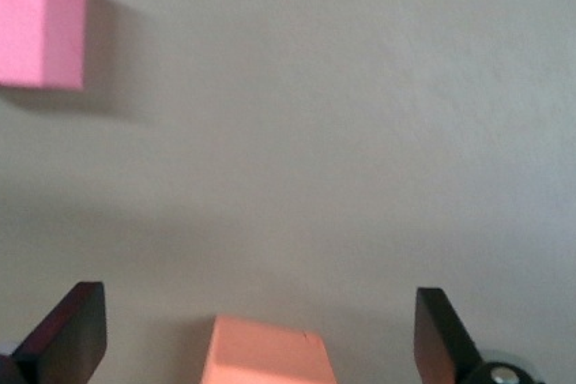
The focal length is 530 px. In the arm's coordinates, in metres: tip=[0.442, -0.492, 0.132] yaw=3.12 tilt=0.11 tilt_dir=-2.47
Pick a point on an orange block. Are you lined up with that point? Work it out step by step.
Orange block: at (263, 381)
Where the gripper would land: (255, 219)
Error right in the image ≈ 0.001 m
Error up in the image ≈ -0.066 m
Image right, in the arm's axes = (cos(yaw), sin(yaw)) = (cos(3.12), sin(3.12)) = (-1.000, 0.022)
Image up, in the arm's axes = (-sin(yaw), cos(yaw)) = (-0.022, -1.000)
Move = error right × image right + error up × image up = 0.001 × (-1.000, 0.022) + (-0.066) × (-0.022, -1.000) = (0.000, 0.066) m
Target = tip + move = (0.442, -0.492) + (0.000, 0.066) = (0.442, -0.426) m
Distance to move = √(0.000² + 0.066²) = 0.066 m
Lined up (within 0.02 m)? 0.066 ≥ 0.02, so no
